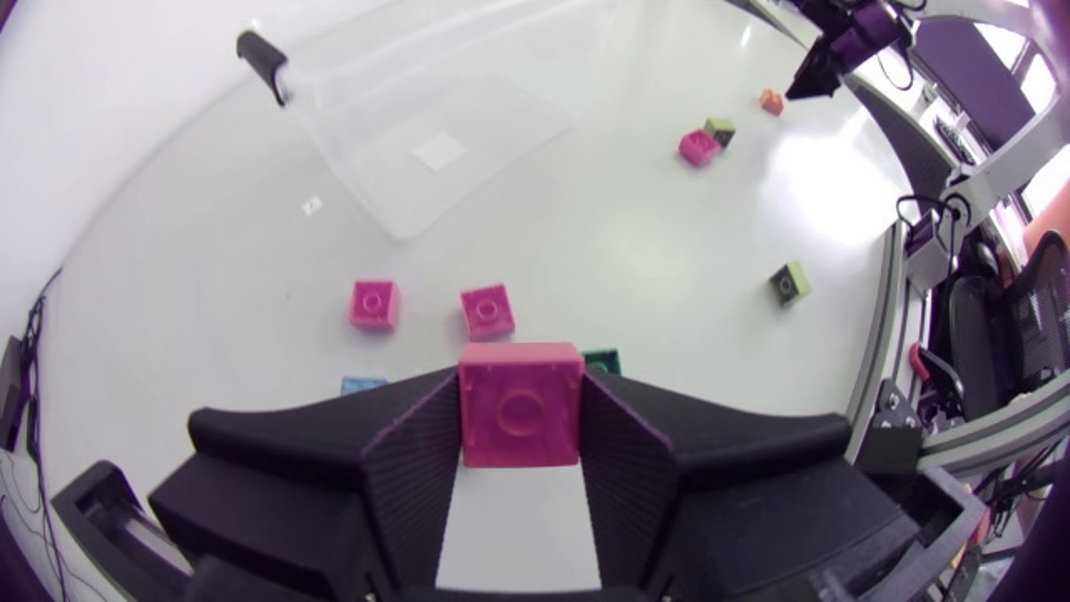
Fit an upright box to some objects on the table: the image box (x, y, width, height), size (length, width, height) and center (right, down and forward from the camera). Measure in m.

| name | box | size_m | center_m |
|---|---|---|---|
| green toy block | [771, 261, 40, 45] | [0.030, 0.016, 0.032] | [0.226, -0.009, 0.284] |

